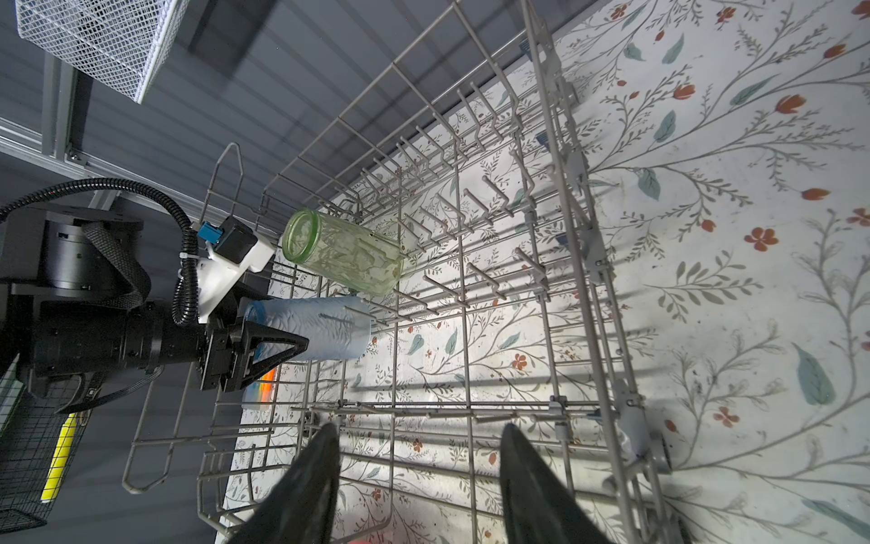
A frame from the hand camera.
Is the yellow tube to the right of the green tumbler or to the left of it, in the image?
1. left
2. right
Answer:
1
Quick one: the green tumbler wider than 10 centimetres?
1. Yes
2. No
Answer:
2
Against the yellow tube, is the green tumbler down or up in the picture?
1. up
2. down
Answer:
1
